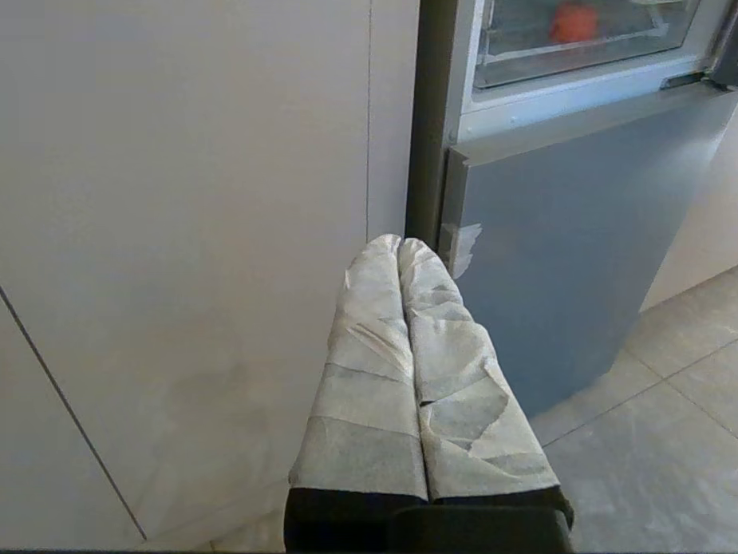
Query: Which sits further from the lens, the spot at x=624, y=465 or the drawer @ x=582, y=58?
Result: The spot at x=624, y=465, by depth.
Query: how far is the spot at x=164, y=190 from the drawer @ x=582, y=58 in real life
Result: 659mm
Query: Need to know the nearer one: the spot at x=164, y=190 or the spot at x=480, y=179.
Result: That would be the spot at x=164, y=190.
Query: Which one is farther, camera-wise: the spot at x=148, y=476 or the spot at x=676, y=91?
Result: Looks like the spot at x=676, y=91.
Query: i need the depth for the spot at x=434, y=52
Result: Close to 688mm.
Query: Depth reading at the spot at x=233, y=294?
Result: About 683mm.
